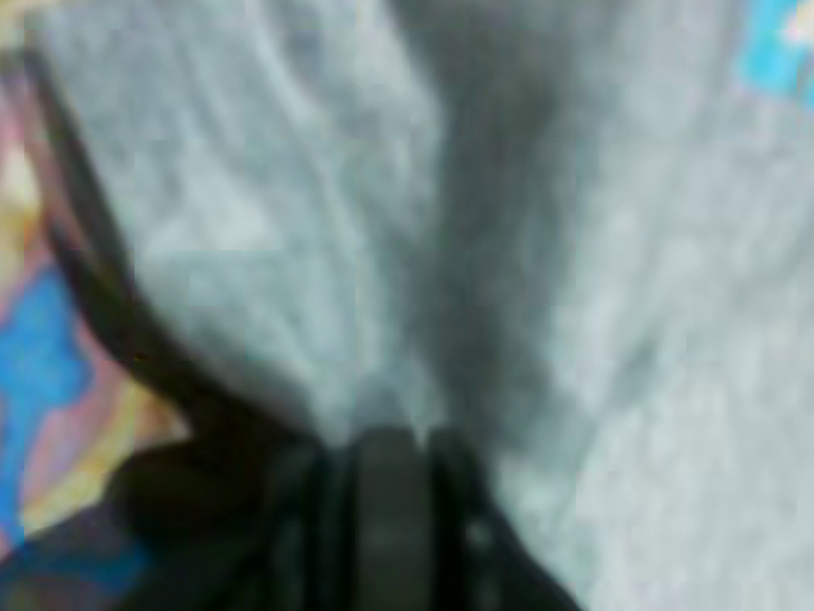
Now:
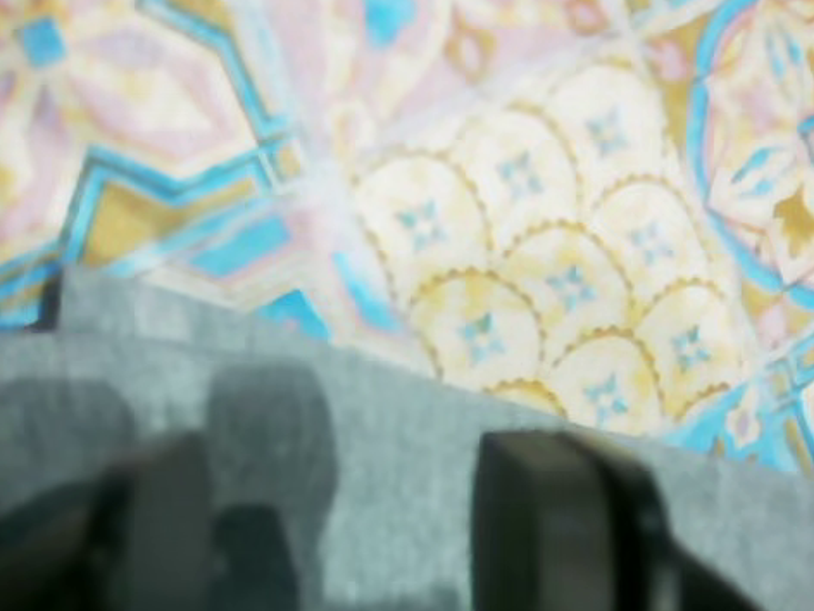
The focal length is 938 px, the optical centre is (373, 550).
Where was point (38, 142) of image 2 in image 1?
out of view
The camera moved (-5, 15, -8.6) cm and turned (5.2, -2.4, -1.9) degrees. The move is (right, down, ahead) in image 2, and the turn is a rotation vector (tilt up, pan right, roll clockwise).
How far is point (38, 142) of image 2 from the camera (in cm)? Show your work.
Same point in image 1: out of view, so can't triangulate
Depth by eye ≈ 17.7 cm
